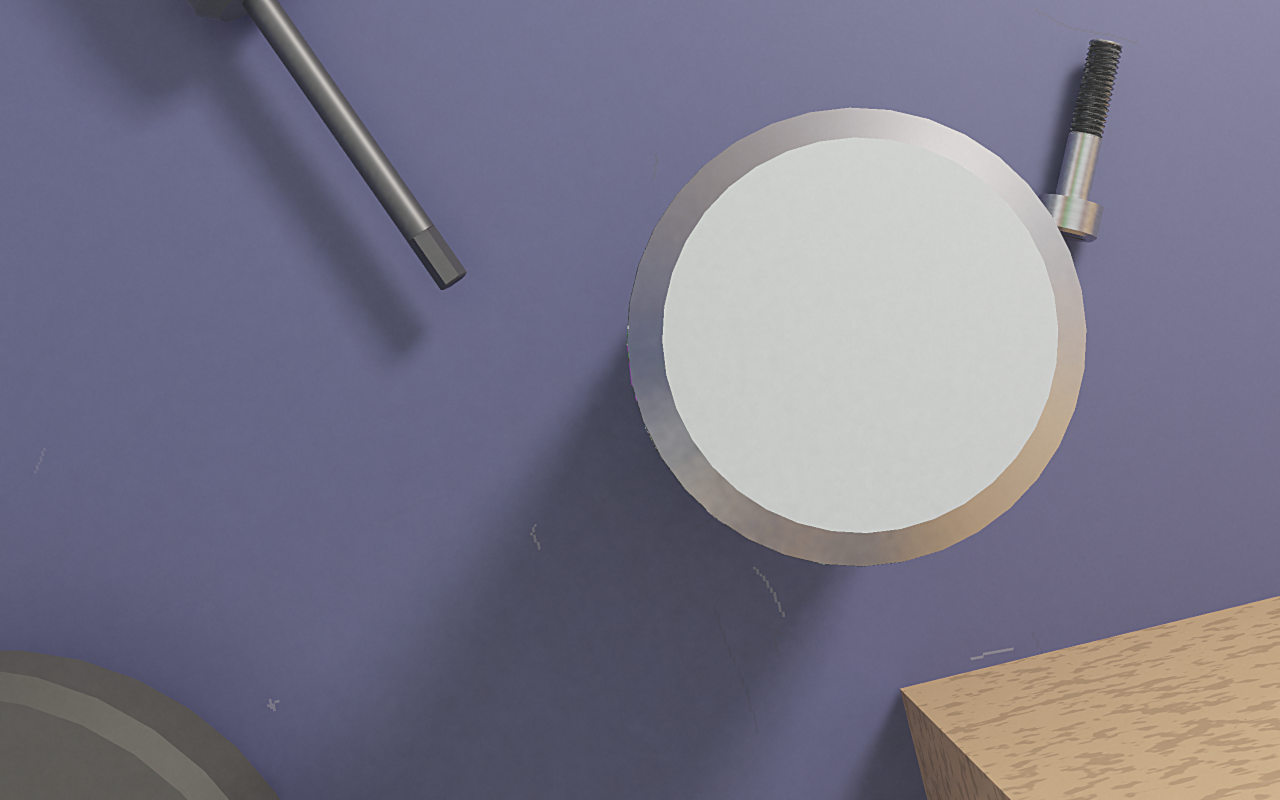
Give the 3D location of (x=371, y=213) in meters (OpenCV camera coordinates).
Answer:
(-0.047, -0.033, 0.379)

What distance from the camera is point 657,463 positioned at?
0.378 metres

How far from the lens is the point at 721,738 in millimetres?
377

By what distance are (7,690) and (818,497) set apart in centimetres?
16.2

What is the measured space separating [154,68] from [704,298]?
0.171 metres

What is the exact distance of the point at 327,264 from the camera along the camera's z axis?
37.9 cm

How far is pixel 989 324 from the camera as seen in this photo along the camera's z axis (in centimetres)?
24.4

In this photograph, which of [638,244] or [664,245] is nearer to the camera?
[664,245]

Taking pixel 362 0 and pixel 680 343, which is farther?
pixel 362 0

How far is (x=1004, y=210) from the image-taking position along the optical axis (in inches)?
9.61

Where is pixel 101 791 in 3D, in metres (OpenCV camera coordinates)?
(-0.086, 0.062, 0.342)

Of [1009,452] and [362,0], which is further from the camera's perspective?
[362,0]

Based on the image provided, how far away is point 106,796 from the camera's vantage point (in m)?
0.342

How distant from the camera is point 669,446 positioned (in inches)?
9.70

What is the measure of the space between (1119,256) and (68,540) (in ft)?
0.629

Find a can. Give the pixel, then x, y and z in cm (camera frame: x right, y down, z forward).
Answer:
[856, 337], at (2.5, -0.7, 24.4)

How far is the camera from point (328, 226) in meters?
0.379

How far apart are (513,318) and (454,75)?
0.145 ft
